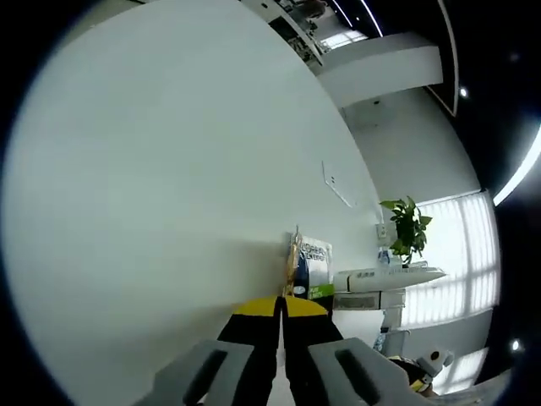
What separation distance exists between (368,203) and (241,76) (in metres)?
0.859

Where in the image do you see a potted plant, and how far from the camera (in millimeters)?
[408,227], 811 millimeters

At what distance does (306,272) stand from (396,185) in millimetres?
2592

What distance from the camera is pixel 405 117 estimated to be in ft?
6.931

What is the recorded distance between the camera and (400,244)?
838mm

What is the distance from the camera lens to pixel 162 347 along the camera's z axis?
72 millimetres

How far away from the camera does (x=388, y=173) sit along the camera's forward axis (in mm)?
2228

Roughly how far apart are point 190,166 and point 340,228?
32.1 cm

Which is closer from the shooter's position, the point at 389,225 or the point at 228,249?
the point at 228,249

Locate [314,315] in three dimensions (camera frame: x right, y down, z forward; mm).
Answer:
(19, 54, 82)

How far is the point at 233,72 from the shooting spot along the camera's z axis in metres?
0.180

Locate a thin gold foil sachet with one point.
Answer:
(293,254)

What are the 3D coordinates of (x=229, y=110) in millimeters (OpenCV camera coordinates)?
(-52, -111, 164)

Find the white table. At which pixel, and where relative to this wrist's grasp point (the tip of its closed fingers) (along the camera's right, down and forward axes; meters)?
[152, 169], offset (-0.082, -0.080, -0.029)

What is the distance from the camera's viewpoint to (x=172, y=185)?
0.350 feet

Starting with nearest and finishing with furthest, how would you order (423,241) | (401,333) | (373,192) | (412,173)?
(423,241), (373,192), (401,333), (412,173)

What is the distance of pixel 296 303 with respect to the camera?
9.7cm

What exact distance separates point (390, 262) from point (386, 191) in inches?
70.04

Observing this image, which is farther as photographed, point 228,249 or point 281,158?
point 281,158

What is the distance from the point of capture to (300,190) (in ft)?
0.820
